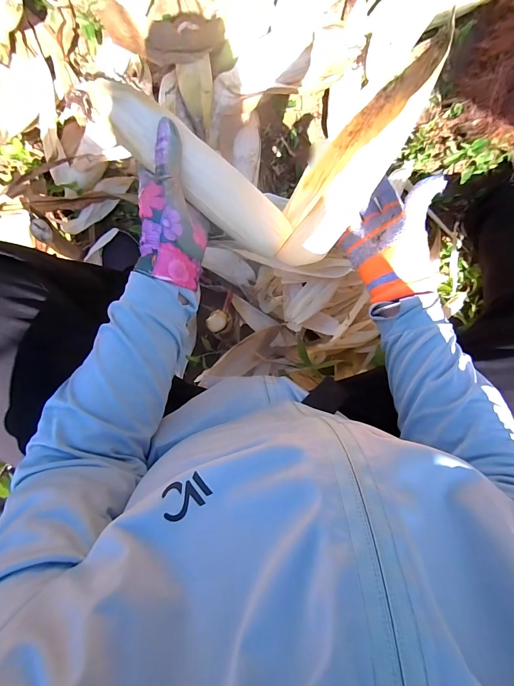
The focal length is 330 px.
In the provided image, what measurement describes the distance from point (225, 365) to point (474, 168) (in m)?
0.590

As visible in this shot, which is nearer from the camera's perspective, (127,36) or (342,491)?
(342,491)

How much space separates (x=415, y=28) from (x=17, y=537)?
2.725ft

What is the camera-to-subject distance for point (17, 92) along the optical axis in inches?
25.64

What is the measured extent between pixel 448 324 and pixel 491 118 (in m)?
0.437

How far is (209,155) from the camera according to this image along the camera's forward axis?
0.323 meters

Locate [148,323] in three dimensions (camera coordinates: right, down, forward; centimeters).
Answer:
(-10.5, -1.9, 31.6)

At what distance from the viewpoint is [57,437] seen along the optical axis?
11.20 inches

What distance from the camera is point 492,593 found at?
0.137m

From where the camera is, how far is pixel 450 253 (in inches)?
25.00

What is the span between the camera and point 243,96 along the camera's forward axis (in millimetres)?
599

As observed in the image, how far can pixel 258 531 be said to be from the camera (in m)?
0.149

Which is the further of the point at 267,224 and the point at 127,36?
the point at 127,36

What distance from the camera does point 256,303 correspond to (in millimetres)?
682

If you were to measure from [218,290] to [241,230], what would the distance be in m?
0.340

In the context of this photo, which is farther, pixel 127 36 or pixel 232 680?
pixel 127 36

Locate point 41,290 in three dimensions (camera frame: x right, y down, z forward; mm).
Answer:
(-215, -52, 324)

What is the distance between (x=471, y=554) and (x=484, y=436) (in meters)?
0.188

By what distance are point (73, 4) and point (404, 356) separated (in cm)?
86.5

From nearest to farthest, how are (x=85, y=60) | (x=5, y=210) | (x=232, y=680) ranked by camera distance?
(x=232, y=680)
(x=5, y=210)
(x=85, y=60)

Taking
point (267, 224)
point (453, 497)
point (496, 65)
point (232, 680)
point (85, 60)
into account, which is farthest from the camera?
point (85, 60)

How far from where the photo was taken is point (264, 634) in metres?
0.122

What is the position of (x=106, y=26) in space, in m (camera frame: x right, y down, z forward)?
(-0.264, -0.555, 0.571)
